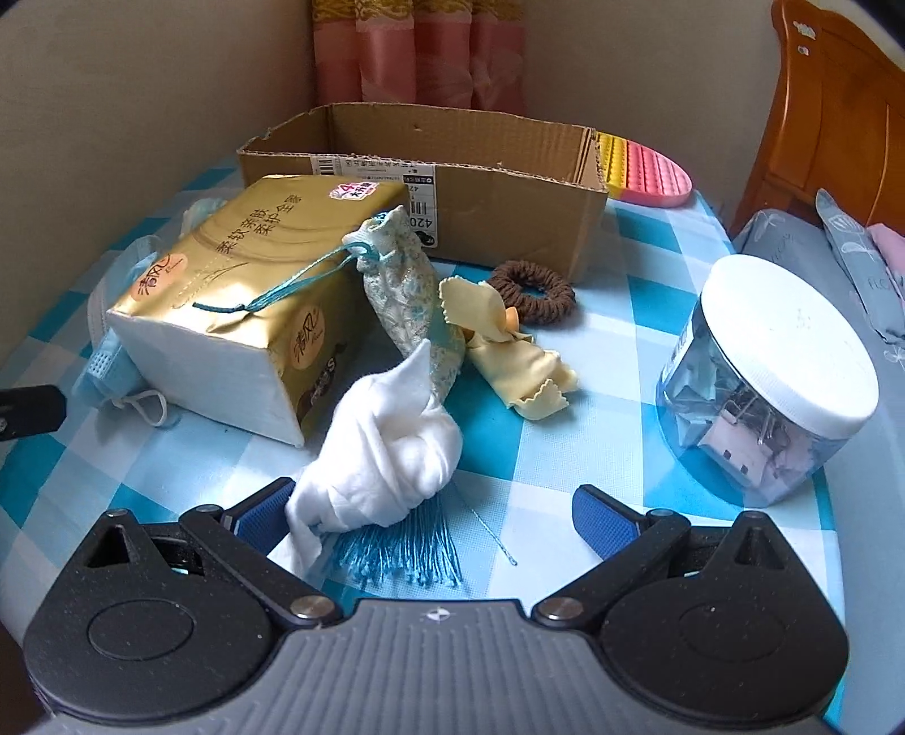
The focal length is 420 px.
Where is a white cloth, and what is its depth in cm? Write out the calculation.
Location: (391, 450)
Endpoints: (334, 412), (399, 520)
Size in pixels = √((399 - 334)² + (520 - 412)²) = 126 px
Real size ≈ 3.9 cm
Depth = focal length · real size / size in pixels = 420 · 3.9 / 126 = 13.0 cm
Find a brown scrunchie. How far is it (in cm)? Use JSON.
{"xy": [516, 274], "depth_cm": 22.7}
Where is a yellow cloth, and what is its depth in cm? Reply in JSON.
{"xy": [529, 376], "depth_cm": 17.2}
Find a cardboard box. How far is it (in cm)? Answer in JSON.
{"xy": [501, 187], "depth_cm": 20.3}
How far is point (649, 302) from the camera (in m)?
0.240
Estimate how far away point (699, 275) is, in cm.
26.8
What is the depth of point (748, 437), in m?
0.139
